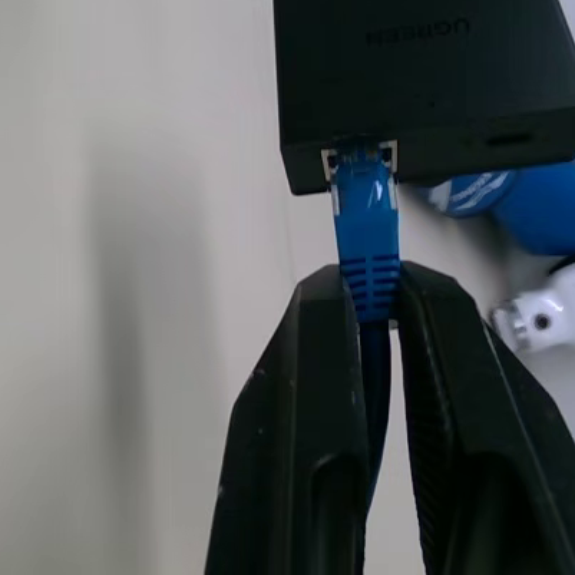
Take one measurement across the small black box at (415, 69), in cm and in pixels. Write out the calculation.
Real size: about 5.4 cm
Endpoints: (278, 90), (574, 45)
Size in the image = sqrt((574 - 278)^2 + (90 - 45)^2) = 299 px
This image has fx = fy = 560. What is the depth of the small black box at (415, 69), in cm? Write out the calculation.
Depth = focal length * real size / size in the image = 560 * 5.4 / 299 = 10.1 cm
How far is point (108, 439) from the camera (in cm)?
14.8
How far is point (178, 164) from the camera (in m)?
0.201
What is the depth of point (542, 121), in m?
0.097
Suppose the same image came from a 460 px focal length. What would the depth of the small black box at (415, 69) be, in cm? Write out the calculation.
Depth = focal length * real size / size in the image = 460 * 5.4 / 299 = 8.3 cm
